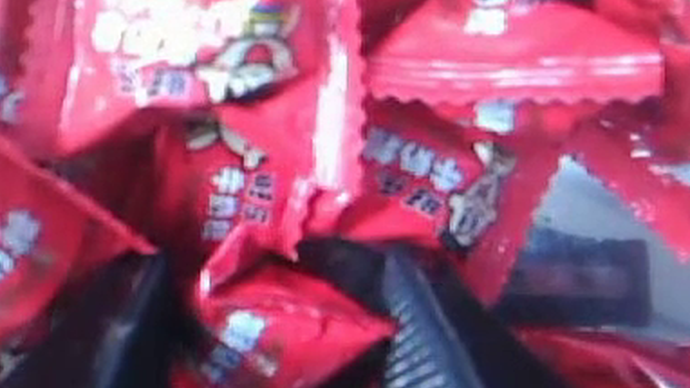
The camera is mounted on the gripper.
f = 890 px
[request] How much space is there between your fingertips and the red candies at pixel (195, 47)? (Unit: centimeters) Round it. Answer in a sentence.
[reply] The separation between the fingertips and the red candies at pixel (195, 47) measures 4 cm.
